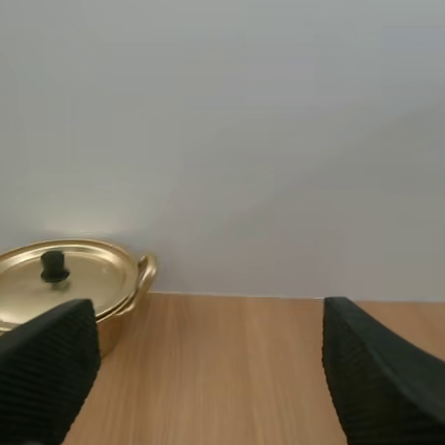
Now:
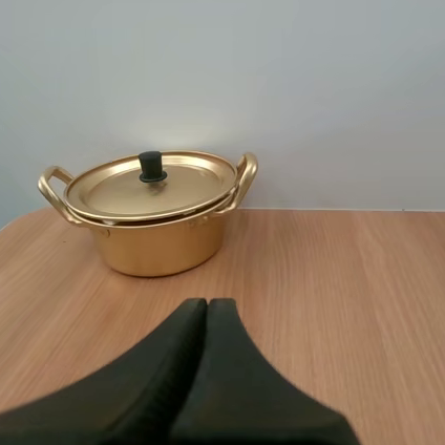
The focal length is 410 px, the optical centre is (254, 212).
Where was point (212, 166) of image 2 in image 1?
[116, 260]
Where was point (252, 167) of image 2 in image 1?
[152, 269]
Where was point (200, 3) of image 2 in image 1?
[112, 114]
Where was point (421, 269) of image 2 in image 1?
[297, 362]
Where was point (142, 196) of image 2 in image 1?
[41, 299]
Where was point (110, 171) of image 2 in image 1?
[10, 262]
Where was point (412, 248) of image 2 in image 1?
[292, 339]
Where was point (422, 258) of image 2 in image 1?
[299, 350]
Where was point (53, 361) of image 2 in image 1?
out of view
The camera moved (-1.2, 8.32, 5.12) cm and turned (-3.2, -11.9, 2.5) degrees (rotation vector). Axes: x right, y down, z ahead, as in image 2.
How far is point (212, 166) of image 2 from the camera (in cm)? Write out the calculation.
Match in image 1: (116, 260)
Lens distortion: small
Without the rotation = (116, 260) rotated by (3.2, 11.9, -2.5) degrees = (208, 239)
Shift in y = 239 - 166 = 73 px
Pixels from centre = 239 - 212 = 27 px
Depth = (focal length · move down - pixels from centre · move ahead) / shift = (410 · 8.32 - 27 · 5.12) / 73 = (3411.2 - 138.24) / 73 = 3272.96 / 73 = 44.8 cm
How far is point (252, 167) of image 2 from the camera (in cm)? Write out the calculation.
Match in image 1: (152, 269)
Lens distortion: small
Without the rotation = (152, 269) rotated by (3.2, 11.9, -2.5) degrees = (242, 247)
Shift in y = 247 - 167 = 80 px
Pixels from centre = 247 - 212 = 35 px
Depth = (focal length · move down - pixels from centre · move ahead) / shift = (410 · 8.32 - 35 · 5.12) / 80 = (3411.2 - 179.2) / 80 = 3232 / 80 = 40.4 cm
